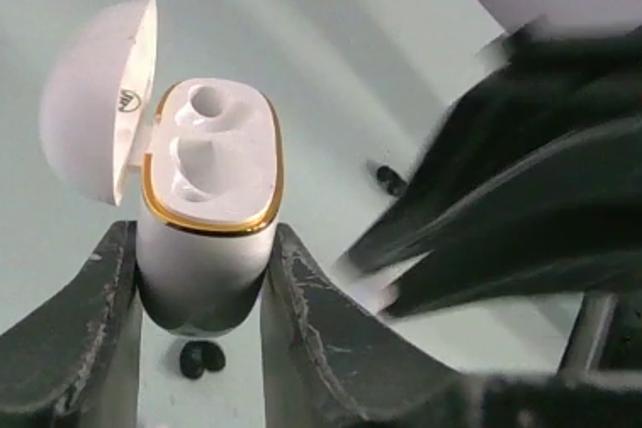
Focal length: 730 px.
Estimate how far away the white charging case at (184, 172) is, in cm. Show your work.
True size ~ 5.1 cm
Endpoints: (87, 24), (258, 284)
Size in pixels = sqrt((258 - 87)**2 + (284 - 24)**2) = 311 px
Depth = focal length * true size / size in pixels = 730 * 5.1 / 311 = 12.0 cm
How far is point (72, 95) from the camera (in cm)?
11.2
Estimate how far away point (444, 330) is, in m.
0.531
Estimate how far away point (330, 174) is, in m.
0.548
